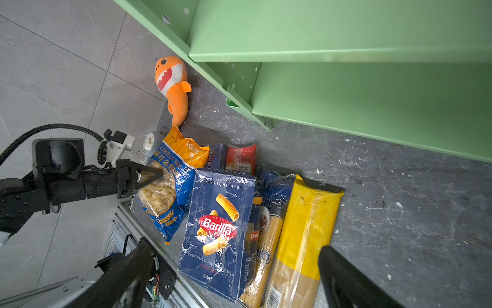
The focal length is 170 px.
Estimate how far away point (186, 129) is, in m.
0.577
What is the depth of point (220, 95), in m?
0.519
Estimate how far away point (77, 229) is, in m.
0.628
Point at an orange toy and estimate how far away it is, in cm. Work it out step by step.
Pixel: (171, 77)
Edge pixels: (163, 94), (190, 86)
Span in the image = √((190 - 163)² + (94 - 86)²) = 28 px
Physical span ≈ 9.4 cm
Depth = focal length × physical span / span in the image = 170 × 9.4 / 28 = 57.1 cm
